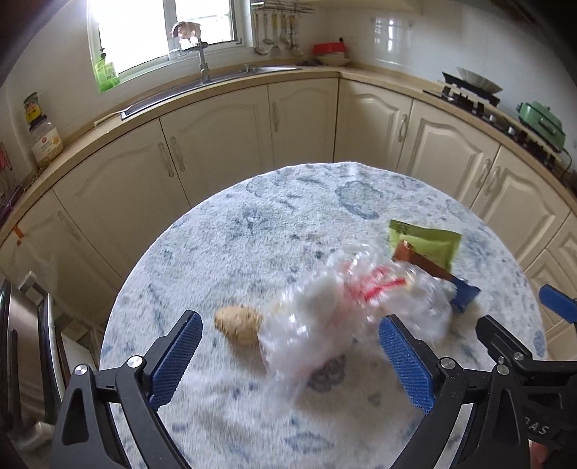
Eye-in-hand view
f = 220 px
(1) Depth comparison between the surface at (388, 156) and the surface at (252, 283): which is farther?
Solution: The farther one is the surface at (388, 156).
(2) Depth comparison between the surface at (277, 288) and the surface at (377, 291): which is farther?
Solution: The farther one is the surface at (277, 288).
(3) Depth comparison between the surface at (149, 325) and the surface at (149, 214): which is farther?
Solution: The farther one is the surface at (149, 214).
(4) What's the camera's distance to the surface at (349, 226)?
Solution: It's about 25.3 cm away.
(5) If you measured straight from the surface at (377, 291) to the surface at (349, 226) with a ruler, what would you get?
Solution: Roughly 14.3 cm in a straight line.
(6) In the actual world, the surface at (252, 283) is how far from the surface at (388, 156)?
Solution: I get 100.8 cm.
